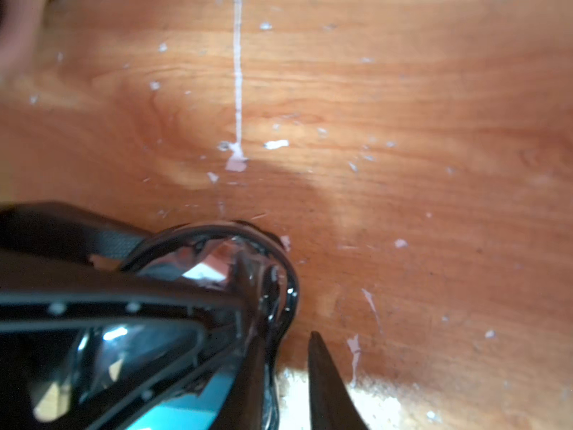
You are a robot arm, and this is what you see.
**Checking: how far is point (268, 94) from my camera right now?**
110 millimetres.

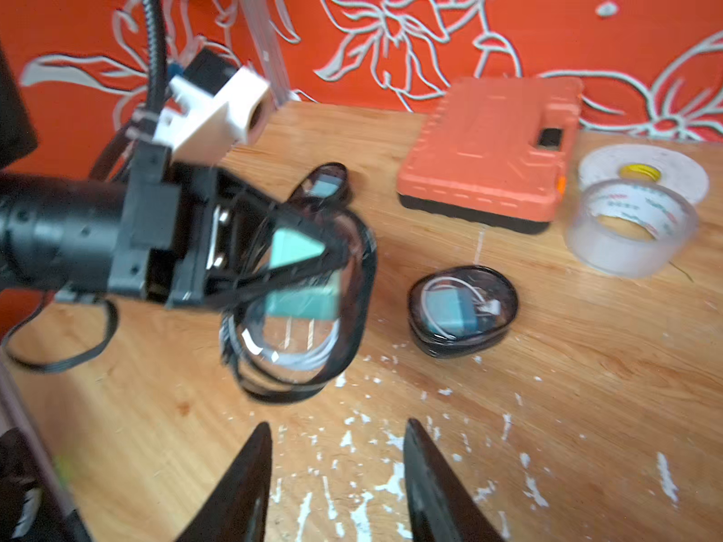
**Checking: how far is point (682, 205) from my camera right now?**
321 millimetres.

